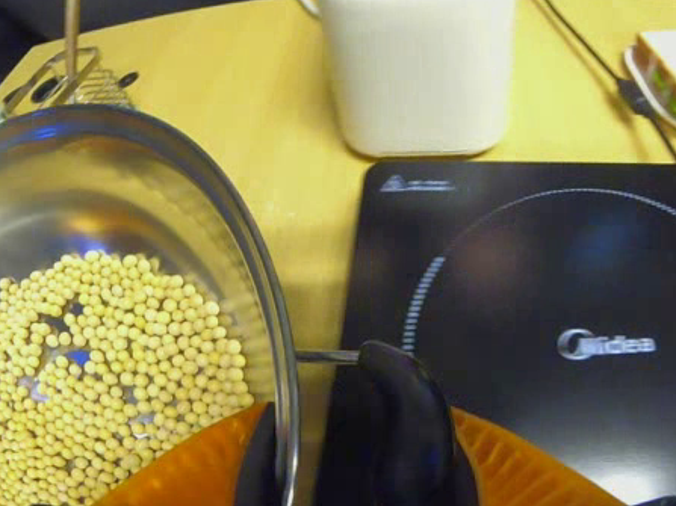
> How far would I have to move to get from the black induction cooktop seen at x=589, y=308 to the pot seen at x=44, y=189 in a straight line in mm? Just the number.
288
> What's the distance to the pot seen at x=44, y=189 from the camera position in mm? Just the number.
217
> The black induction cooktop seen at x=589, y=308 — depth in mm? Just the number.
230
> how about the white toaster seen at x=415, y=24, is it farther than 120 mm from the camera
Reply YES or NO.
YES
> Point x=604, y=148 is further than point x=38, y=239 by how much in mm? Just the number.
106
